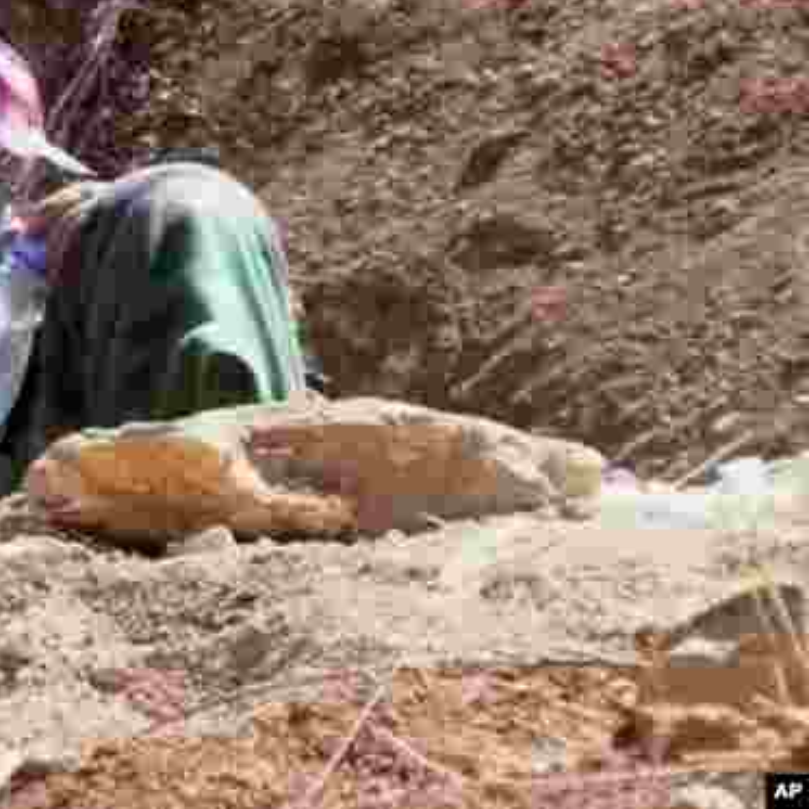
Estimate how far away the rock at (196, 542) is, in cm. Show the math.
Opposite edges: (163, 546), (239, 543)
Real size: about 6.2 cm
Size in pixels = sqrt((239 - 163)^2 + (546 - 543)^2) = 76 px
Focal length: about 9980 px
Depth = focal length * real size / size in pixels = 9980 * 6.2 / 76 = 814.2 cm
